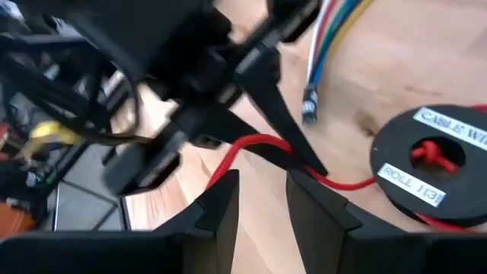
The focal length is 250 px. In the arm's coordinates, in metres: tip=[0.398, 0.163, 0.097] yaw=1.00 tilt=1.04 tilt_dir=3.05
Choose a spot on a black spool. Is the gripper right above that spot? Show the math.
Black spool: pixel (460, 208)
Where the gripper would land: (347, 216)
Gap right in the image ≈ 0.064 m
Gap up in the image ≈ -0.009 m (measured parallel to the ground, though from here the point appears above the landing spot)
Image right, in the arm's axes = (cos(yaw), sin(yaw)) = (cos(1.00), sin(1.00)) = (0.540, 0.841)
Image up, in the arm's axes = (-sin(yaw), cos(yaw)) = (-0.841, 0.540)
Move = gap right · image right + gap up · image up = 0.064 · (0.540, 0.841) + (-0.009) · (-0.841, 0.540) = (0.042, 0.049) m
Target = tip + move = (0.398, 0.163) + (0.042, 0.049) = (0.440, 0.212) m
Distance to move = √(0.042² + 0.049²) = 0.065 m
Lined up (within 0.02 m)? 0.065 ≥ 0.02, so no
